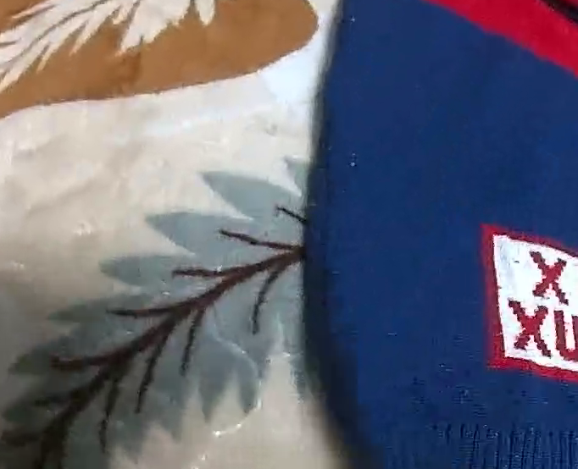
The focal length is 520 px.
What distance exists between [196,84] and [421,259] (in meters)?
0.085

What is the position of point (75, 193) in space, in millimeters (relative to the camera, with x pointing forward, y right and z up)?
(126, -55, 13)

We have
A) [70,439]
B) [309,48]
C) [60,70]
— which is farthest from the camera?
[309,48]

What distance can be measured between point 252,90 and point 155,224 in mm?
56

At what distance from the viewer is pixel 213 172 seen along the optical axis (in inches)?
5.43

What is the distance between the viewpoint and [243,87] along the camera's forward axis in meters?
0.158

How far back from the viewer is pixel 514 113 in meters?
0.189

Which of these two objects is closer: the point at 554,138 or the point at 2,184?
the point at 2,184

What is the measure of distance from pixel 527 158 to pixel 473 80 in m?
0.041

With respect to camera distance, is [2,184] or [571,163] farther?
[571,163]

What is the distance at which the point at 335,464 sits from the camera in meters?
0.109

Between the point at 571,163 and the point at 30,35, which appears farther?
the point at 571,163

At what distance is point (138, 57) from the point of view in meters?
0.152

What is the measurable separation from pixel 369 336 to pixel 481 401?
33 millimetres

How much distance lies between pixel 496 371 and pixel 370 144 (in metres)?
0.076

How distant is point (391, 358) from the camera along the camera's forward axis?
120mm

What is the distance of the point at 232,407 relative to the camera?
0.361ft

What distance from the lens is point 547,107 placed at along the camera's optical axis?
201 mm

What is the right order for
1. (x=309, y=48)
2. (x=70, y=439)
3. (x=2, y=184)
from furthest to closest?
(x=309, y=48), (x=2, y=184), (x=70, y=439)

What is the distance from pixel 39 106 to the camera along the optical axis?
0.136 metres

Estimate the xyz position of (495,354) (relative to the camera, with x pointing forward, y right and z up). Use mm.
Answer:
(125, 53, -30)

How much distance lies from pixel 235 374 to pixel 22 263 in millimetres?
59

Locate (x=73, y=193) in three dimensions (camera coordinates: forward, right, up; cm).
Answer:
(12.6, -5.5, 1.3)
